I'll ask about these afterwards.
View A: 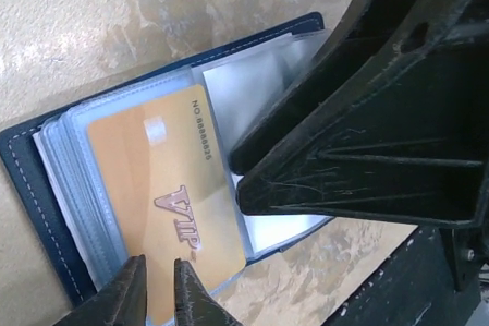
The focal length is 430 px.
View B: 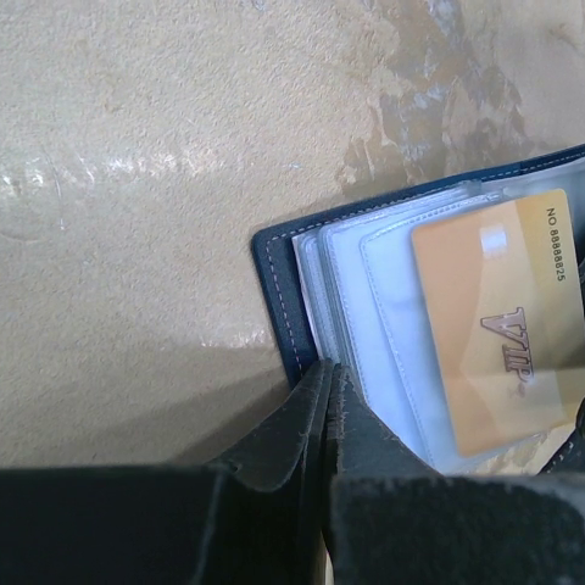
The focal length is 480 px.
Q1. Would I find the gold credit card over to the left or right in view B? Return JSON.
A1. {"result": "right"}

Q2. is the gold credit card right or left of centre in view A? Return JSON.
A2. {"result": "left"}

